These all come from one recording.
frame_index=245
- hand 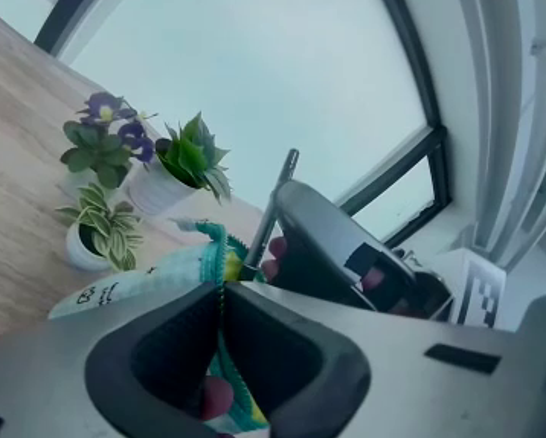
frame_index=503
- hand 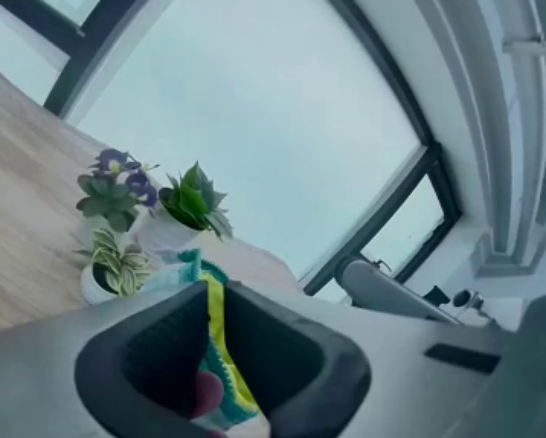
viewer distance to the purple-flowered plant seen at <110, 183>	21.9 centimetres
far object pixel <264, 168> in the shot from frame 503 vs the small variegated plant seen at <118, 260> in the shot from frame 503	Pixel <264, 168> in the shot from frame 503
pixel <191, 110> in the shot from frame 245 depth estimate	82.3 centimetres
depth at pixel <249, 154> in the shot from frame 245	106.6 centimetres
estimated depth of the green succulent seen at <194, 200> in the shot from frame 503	34.1 centimetres
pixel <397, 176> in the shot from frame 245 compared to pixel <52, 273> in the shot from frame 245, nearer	Pixel <52, 273> in the shot from frame 245
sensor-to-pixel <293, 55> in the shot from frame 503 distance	84.2 centimetres
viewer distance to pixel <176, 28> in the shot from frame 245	58.0 centimetres
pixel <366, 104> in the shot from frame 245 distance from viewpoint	107.4 centimetres
